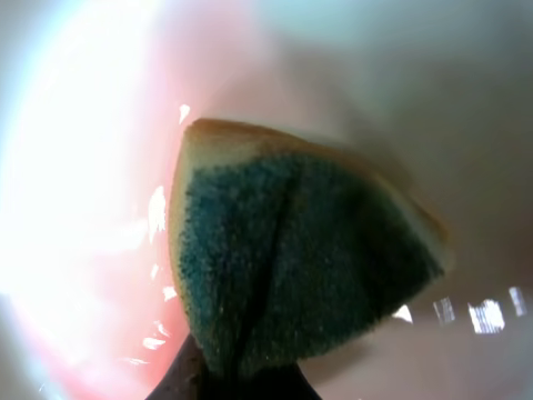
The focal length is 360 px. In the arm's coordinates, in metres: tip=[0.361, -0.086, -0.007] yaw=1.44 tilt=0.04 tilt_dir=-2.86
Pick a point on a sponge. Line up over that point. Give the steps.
Sponge: at (307, 248)
Where the gripper would land: (233, 316)
Error right in the image ≈ 0.017 m
Error up in the image ≈ 0.027 m
Image right, in the arm's axes = (cos(yaw), sin(yaw)) = (cos(1.44), sin(1.44)) = (0.130, 0.991)
Image up, in the arm's axes = (-sin(yaw), cos(yaw)) = (-0.991, 0.130)
Move = error right × image right + error up × image up = 0.017 × (0.130, 0.991) + 0.027 × (-0.991, 0.130) = (-0.025, 0.020) m
Target = tip + move = (0.361, -0.086) + (-0.025, 0.020) = (0.336, -0.066) m
Distance to move = √((-0.025)² + 0.020²) = 0.032 m
Lined up before the move (within 0.02 m)? 0.032 ≥ 0.02, so no
